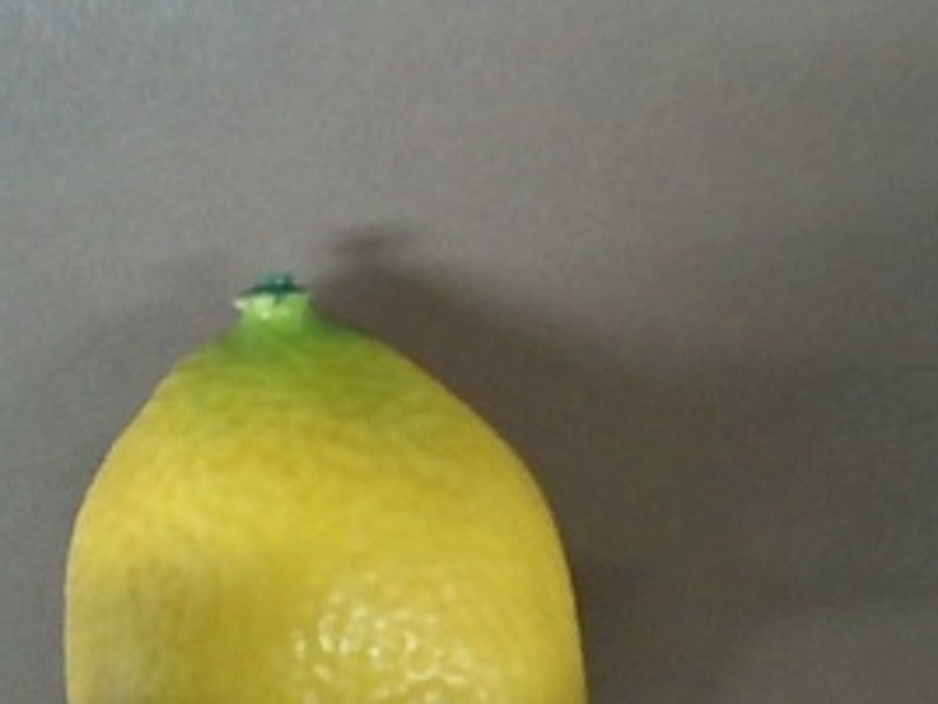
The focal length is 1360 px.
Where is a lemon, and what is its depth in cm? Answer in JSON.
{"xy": [323, 604], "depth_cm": 13.8}
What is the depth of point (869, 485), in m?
0.186
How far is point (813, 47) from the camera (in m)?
0.166
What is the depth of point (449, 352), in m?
0.184
